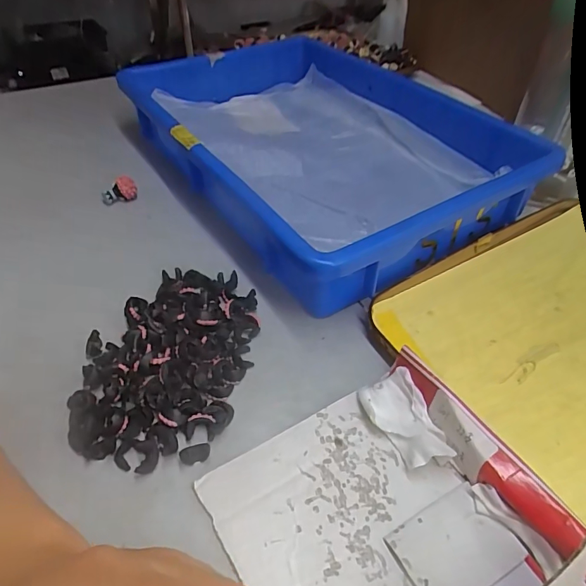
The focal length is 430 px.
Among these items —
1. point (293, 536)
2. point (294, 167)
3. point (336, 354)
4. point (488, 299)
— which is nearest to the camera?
point (293, 536)

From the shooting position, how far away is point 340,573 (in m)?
0.191

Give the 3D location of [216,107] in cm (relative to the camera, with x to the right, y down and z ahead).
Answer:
(-8.6, -21.0, 49.2)

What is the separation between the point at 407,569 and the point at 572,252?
268mm

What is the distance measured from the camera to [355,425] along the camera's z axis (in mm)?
241

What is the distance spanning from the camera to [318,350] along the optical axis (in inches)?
11.00

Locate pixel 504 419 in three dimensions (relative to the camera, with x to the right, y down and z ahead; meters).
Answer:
(0.120, 0.071, 0.246)

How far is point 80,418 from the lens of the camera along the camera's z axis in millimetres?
236

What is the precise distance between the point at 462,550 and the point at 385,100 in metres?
0.424

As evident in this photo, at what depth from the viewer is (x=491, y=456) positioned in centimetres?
20.4

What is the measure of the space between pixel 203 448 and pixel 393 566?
0.106m

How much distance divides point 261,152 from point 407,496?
32.9cm

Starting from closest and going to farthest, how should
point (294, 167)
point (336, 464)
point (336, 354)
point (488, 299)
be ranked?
point (336, 464) → point (336, 354) → point (488, 299) → point (294, 167)

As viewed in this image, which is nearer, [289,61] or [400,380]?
[400,380]

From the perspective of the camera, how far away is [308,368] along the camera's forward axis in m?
0.269

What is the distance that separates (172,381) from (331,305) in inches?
4.48

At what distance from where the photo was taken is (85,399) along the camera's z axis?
245 mm

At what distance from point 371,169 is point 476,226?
125 mm

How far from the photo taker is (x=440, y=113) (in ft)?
1.367

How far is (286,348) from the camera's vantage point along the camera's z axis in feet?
0.917

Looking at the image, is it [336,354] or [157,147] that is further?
[157,147]

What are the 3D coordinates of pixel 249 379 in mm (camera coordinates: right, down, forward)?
(-27, 52, 263)

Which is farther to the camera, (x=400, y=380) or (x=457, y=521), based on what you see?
(x=400, y=380)
